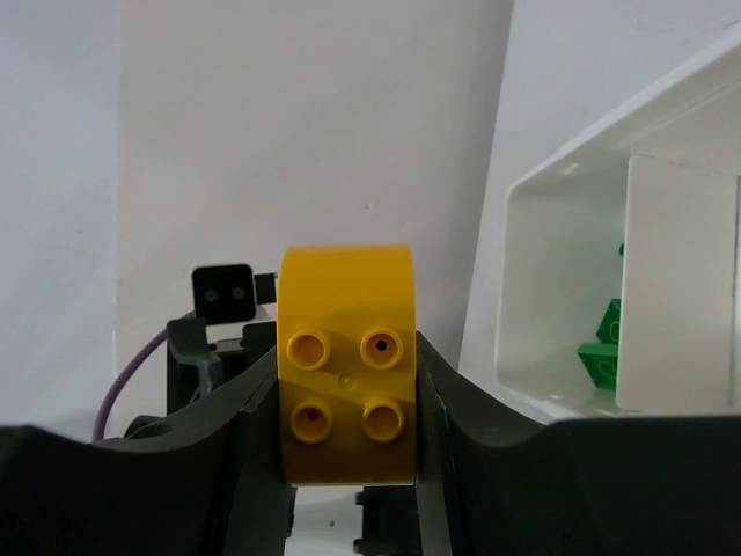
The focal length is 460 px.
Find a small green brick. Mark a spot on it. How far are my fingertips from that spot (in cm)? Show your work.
Where the fingertips would meet: at (356, 340), depth: about 14.9 cm
Small green brick: at (598, 358), depth: about 30.4 cm
Ahead = object depth - fingertip depth = 30.4 - 14.9 = 15.5 cm
Right of the fingertips: about 15.6 cm
Down from the fingertips: about 3.2 cm
Total distance = sqrt(ahead^2 + right^2 + down^2) = sqrt(15.5^2 + 15.6^2 + 3.2^2) = 22.2 cm
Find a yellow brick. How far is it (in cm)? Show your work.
Pixel: (345, 298)
Opposite edges: (345, 247), (347, 482)
Span in the image = sqrt((347 - 345)^2 + (482 - 247)^2) = 235 px
Real span: about 5.3 cm
Distance = focal length * real span / span in the image = 460 * 5.3 / 235 = 10.4 cm
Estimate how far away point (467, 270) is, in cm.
76.4
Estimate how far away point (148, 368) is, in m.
0.69
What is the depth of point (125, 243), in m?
0.70
